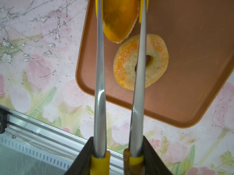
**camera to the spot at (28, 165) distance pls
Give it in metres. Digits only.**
0.308

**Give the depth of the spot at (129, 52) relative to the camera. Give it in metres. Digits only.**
0.154

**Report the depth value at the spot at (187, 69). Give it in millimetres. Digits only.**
187

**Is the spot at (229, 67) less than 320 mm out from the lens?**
Yes

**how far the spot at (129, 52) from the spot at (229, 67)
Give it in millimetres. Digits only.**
183

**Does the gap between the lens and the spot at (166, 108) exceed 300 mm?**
No

